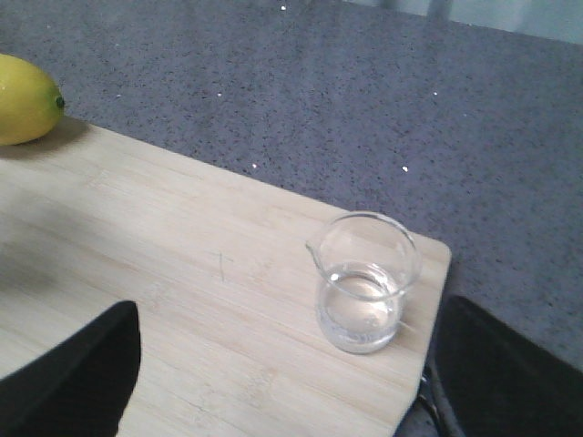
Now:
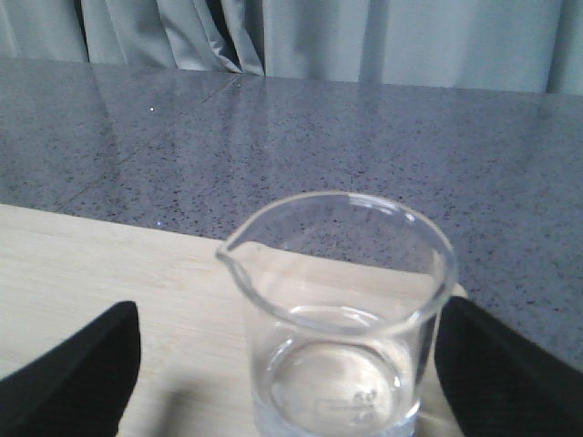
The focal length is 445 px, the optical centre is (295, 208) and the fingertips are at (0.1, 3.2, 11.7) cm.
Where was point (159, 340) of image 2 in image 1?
[264, 260]
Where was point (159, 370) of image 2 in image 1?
[265, 279]
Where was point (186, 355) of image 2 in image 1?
[279, 272]
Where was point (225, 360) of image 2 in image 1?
[300, 278]
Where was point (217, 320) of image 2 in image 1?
[295, 253]
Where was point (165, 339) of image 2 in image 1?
[267, 260]
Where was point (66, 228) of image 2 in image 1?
[199, 172]
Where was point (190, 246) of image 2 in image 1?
[279, 197]
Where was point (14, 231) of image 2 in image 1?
[166, 170]
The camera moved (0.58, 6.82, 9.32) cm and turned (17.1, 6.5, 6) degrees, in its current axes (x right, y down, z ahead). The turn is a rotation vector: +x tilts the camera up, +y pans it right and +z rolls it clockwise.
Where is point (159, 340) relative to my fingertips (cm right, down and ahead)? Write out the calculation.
Match in image 1: (264, 260)
Lens distortion: small
With the camera's turn undone = (264, 260) rotated by (-17.1, -6.5, -6) degrees = (221, 412)
Parallax in y = 412 - 340 = 72 px
Pixels from centre = 412 - 208 = 204 px
Depth = (focal length * move down - pixels from centre * move ahead) / parallax = (445 * 6.82 - 204 * 9.32) / 72 = (3034.9 - 1901.28) / 72 = 1133.62 / 72 = 15.7 cm
Right of the camera = (x - centre x) * depth / focal length = (159 - 295) * 15.7 / 445 = -4.8 cm
Down from the camera = (y - centre y) * depth / focal length = (340 - 208) * 15.7 / 445 = 4.7 cm
Offset = (right, down, depth) - fingertips = (-4.8, 4.7, 15.7) - (0.1, 3.2, 11.7) = (-4.9, 1.5, 4.0) cm
Between the fingers? no
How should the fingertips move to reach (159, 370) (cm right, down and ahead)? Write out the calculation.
Match in image 1: (265, 279)
Lens distortion: small
With the camera's turn undone = (265, 279) rotated by (-17.1, -6.5, -6) degrees = (224, 435)
Parallax in x = 224 - 159 = 65 px
Pixels from centre = 224 - 295 = -71 px
Depth = (focal length * move right - pixels from centre * move ahead) / parallax = (445 * 0.58 - (-71) * 9.32) / 65 = (258.1 - (-661.72)) / 65 = 919.82 / 65 = 14.2 cm
Right of the camera = (x - centre x) * depth / focal length = (159 - 295) * 14.2 / 445 = -4.3 cm
Down from the camera = (y - centre y) * depth / focal length = (370 - 208) * 14.2 / 445 = 5.2 cm
Offset = (right, down, depth) - fingertips = (-4.3, 5.2, 14.2) - (0.1, 3.2, 11.7) = (-4.4, 2.0, 2.5) cm
Between the fingers? no
